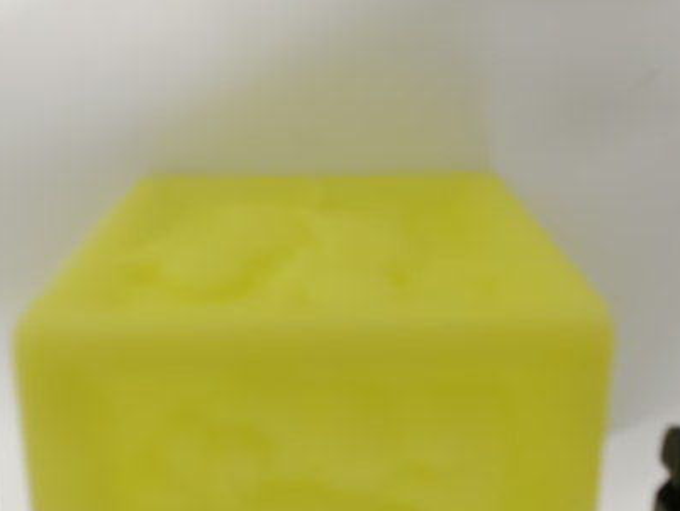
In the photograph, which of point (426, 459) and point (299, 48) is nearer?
point (426, 459)

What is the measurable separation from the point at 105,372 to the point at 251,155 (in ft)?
0.18

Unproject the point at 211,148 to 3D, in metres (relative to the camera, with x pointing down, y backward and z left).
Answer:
(-0.016, -0.124, 0.019)

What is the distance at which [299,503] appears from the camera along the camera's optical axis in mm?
83

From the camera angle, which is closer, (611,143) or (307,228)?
(307,228)

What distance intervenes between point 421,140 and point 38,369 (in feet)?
0.22

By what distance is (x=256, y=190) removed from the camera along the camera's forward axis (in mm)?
119

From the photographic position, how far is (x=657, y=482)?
141 millimetres

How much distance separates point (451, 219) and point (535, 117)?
26mm

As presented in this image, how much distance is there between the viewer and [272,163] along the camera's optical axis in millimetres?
125

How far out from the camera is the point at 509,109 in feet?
0.40

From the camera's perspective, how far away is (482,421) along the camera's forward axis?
8.1 centimetres

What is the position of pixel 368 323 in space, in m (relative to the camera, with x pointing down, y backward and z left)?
(0.006, -0.079, -0.003)

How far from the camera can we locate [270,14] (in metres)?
0.12

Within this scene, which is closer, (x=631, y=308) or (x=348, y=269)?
(x=348, y=269)

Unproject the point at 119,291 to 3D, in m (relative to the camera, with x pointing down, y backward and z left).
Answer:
(0.003, -0.085, 0.022)

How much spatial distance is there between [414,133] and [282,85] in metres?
0.02

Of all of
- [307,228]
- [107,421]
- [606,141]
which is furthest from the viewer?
[606,141]

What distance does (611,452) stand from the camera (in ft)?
0.46

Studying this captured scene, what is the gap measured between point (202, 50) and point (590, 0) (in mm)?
54

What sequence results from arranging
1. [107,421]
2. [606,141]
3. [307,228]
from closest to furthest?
[107,421] → [307,228] → [606,141]

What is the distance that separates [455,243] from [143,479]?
4.3 cm

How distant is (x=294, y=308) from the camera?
8.2 cm
